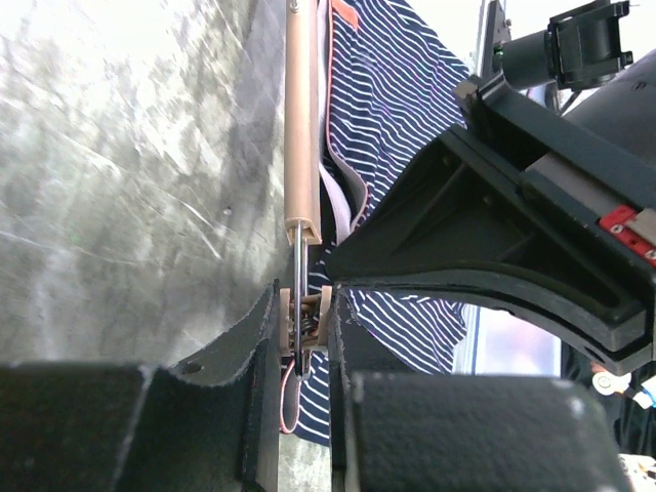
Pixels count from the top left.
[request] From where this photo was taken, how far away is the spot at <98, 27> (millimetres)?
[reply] 145 millimetres.
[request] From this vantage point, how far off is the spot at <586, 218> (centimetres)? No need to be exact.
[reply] 11 centimetres.
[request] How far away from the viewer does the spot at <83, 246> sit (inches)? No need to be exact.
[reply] 5 inches.
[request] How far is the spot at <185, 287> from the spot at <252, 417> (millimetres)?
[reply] 110 millimetres.
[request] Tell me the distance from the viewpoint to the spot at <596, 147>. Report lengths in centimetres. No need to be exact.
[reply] 11 centimetres.
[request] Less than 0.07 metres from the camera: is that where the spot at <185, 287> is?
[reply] Nope.
